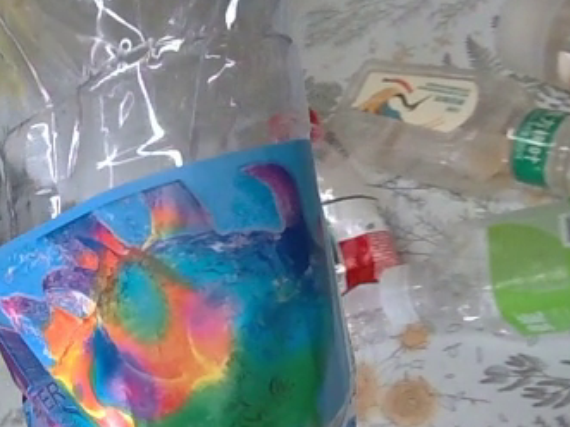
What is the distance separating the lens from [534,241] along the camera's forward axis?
315mm

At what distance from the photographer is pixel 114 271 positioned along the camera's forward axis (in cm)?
7.4

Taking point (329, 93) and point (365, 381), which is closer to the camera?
point (365, 381)

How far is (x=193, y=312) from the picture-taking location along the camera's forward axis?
0.232 feet

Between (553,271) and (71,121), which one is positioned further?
(553,271)

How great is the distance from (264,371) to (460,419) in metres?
0.314

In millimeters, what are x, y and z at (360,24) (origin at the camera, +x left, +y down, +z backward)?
(-57, -145, -537)

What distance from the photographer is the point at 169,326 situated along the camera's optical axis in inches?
2.80

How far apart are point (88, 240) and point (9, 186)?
25mm

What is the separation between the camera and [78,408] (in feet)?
0.277

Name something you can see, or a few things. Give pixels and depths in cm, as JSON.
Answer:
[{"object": "plastic bottle", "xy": [117, 107], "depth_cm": 9.1}]

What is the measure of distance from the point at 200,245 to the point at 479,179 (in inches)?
13.31

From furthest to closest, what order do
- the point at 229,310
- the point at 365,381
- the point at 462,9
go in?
the point at 462,9 > the point at 365,381 > the point at 229,310

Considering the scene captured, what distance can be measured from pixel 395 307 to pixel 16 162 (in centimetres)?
29.2

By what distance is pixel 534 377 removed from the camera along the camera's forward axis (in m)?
0.345

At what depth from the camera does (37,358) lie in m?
0.085

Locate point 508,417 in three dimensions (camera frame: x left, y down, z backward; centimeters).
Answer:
(-11.3, 10.3, -34.3)

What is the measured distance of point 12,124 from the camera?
94mm
